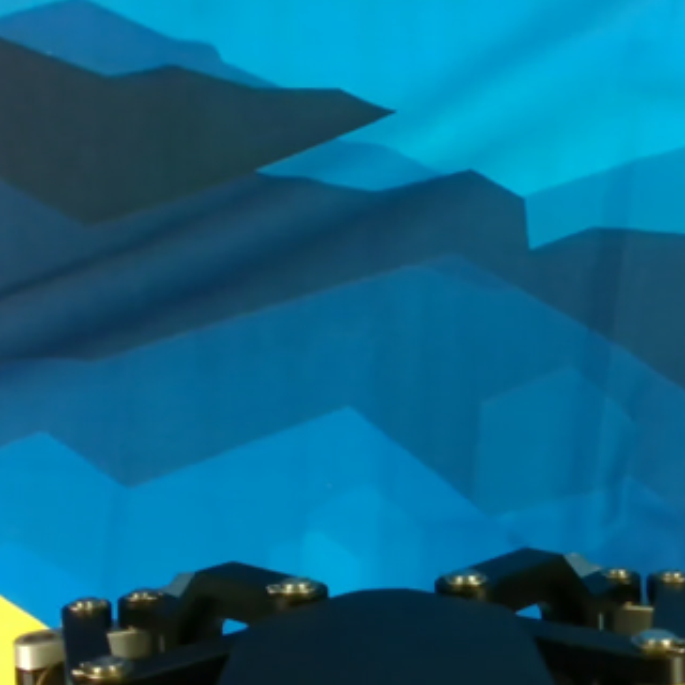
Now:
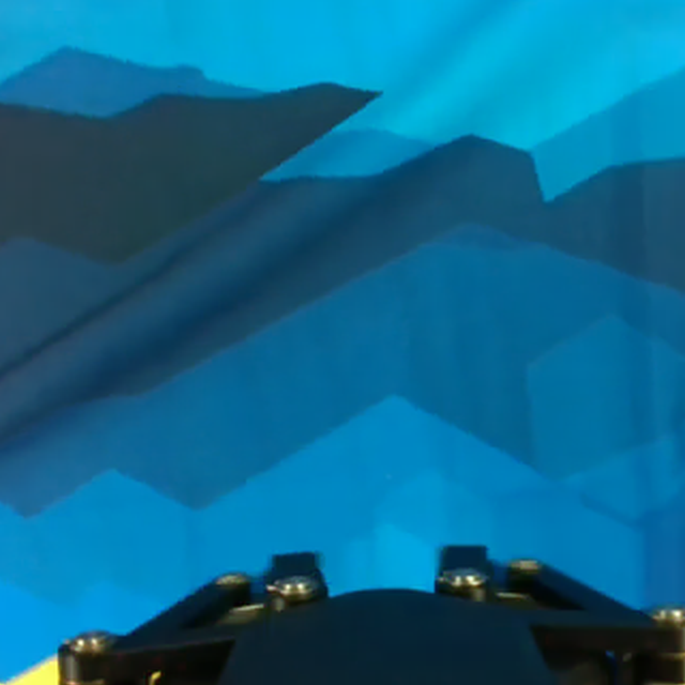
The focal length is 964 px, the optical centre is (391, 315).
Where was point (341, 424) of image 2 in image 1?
[291, 427]
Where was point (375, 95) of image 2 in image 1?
[388, 112]
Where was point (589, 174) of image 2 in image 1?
[574, 231]
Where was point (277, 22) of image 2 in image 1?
[302, 20]
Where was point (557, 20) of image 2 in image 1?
[572, 79]
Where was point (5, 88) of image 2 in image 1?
[6, 24]
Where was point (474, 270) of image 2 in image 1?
[449, 301]
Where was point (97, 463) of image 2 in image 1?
[32, 423]
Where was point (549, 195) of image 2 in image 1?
[534, 243]
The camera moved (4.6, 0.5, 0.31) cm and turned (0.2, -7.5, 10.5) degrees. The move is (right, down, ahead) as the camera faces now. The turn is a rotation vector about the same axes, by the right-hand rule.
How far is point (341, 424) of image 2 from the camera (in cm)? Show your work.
Same point in image 1: (291, 427)
Lens distortion: small
Without the rotation = (291, 427) rotated by (-0.2, 7.5, -10.5) degrees = (439, 435)
Shift in x = 439 − 341 = 98 px
Pixels from centre = 439 − 391 = 48 px
Depth = (focal length × move right − pixels from centre × move ahead) / shift = (964 × 4.6 − 48 × 0.31) / 98 = (4434.4 − 14.88) / 98 = 4419.52 / 98 = 45.1 cm
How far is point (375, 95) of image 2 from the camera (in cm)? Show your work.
Same point in image 1: (388, 112)
Lens distortion: small
Without the rotation = (388, 112) rotated by (-0.2, 7.5, -10.5) degrees = (477, 107)
Shift in x = 477 − 375 = 102 px
Pixels from centre = 477 − 391 = 86 px
Depth = (focal length × move right − pixels from centre × move ahead) / shift = (964 × 4.6 − 86 × 0.31) / 102 = (4434.4 − 26.66) / 102 = 4407.74 / 102 = 43.2 cm
